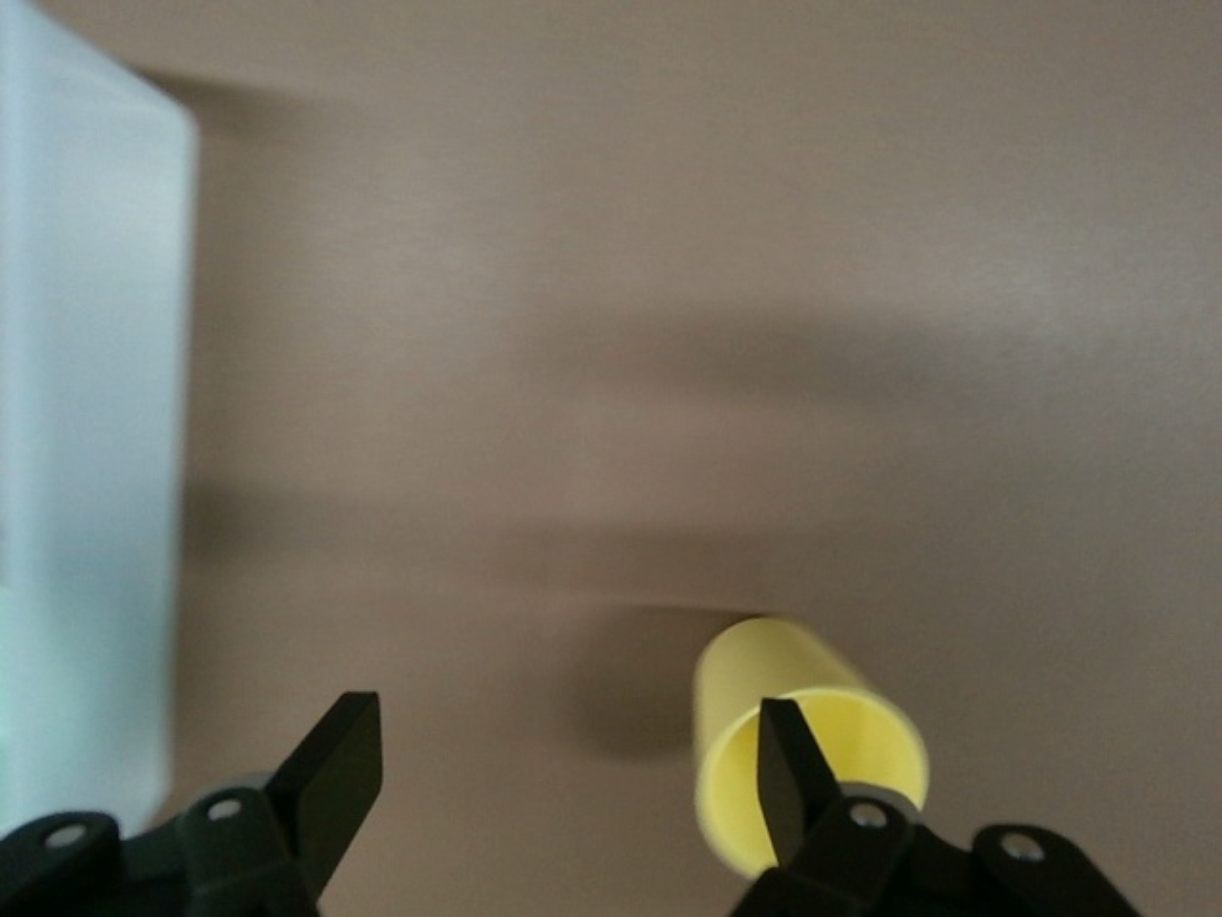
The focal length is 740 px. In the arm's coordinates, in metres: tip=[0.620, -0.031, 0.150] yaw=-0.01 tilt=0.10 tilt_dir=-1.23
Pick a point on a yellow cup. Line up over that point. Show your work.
Yellow cup: at (766, 658)
Where the gripper would land: (579, 548)
Offset right in the picture ≈ 0.069 m
Offset up in the picture ≈ -0.031 m
Picture right, in the arm's axes = (cos(yaw), sin(yaw)) = (cos(-0.01), sin(-0.01)) = (1.000, -0.010)
Picture up, in the arm's axes = (-sin(yaw), cos(yaw)) = (0.010, 1.000)
Move = offset right × picture right + offset up × picture up = 0.069 × (1.000, -0.010) + (-0.031) × (0.010, 1.000) = (0.069, -0.032) m
New position = tip + move = (0.620, -0.031) + (0.069, -0.032) = (0.689, -0.063) m
Distance to move = √(0.069² + (-0.032)²) = 0.076 m
Lined up before moving (within 0.02 m)? 0.076 ≥ 0.02, so no
